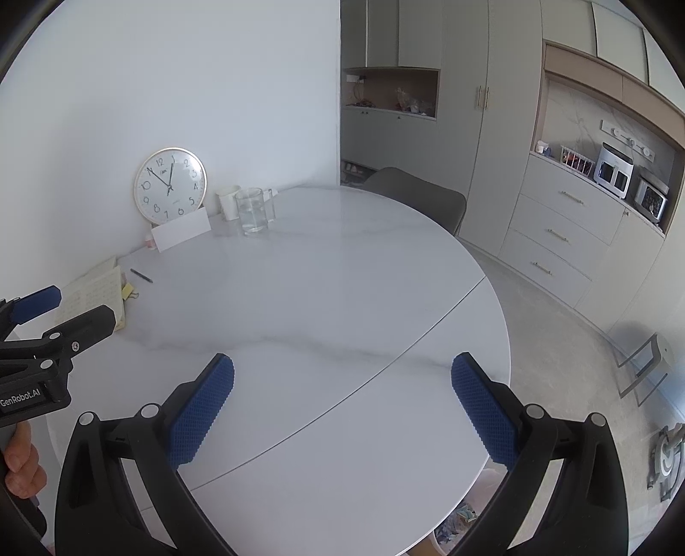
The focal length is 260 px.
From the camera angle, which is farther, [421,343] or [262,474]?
[421,343]

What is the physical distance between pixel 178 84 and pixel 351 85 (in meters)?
2.433

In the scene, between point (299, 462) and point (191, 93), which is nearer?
point (299, 462)

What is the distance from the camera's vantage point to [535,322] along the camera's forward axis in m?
1.415

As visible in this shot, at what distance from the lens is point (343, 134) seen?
2589mm

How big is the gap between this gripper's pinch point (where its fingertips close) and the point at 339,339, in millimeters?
348

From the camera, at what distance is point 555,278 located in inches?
58.86

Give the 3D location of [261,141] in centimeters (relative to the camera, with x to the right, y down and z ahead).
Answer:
(-29.2, -51.2, 83.7)

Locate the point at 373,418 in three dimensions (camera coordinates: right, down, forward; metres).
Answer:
(0.047, 0.204, 0.356)

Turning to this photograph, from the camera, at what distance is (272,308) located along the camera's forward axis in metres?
0.525

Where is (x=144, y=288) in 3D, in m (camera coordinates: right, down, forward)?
(-0.527, 0.018, 0.564)

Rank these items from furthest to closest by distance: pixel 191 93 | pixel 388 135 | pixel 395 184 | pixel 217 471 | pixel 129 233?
pixel 388 135 → pixel 395 184 → pixel 129 233 → pixel 191 93 → pixel 217 471

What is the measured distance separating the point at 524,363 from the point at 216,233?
1.627 metres

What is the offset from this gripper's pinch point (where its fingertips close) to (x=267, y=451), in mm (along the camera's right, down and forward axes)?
(-107, 206, 183)

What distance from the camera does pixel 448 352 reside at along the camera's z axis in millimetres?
443

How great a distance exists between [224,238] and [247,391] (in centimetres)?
51.1

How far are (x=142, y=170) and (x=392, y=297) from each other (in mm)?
818

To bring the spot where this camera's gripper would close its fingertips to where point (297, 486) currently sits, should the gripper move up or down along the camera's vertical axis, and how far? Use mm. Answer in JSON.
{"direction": "down", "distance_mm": 239}

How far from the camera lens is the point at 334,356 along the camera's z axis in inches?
17.37

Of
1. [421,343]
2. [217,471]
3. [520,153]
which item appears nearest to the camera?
[217,471]

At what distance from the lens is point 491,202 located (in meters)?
1.710

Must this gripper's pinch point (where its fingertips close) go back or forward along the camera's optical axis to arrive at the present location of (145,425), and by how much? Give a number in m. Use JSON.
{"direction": "back", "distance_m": 0.073}

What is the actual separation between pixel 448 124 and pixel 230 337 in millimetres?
2062

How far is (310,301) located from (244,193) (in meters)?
0.399

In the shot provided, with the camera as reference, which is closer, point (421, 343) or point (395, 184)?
point (421, 343)

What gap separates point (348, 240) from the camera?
0.717 m

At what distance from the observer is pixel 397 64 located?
165.4 cm
